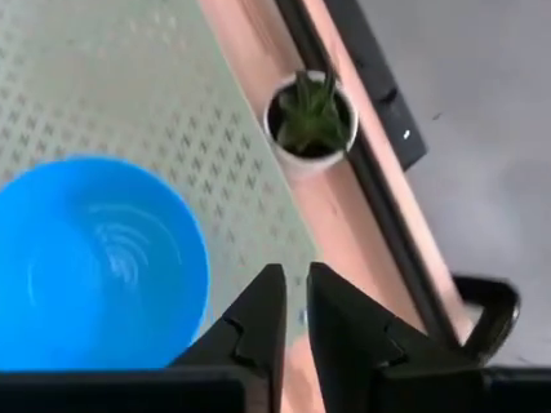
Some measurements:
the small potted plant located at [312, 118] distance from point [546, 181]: 1.288 m
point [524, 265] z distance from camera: 1.288 m
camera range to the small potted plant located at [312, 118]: 0.323 m
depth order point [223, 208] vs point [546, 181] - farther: point [546, 181]
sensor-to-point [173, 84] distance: 0.257 m
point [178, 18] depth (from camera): 0.262 m
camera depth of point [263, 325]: 0.070 m
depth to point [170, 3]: 0.263 m
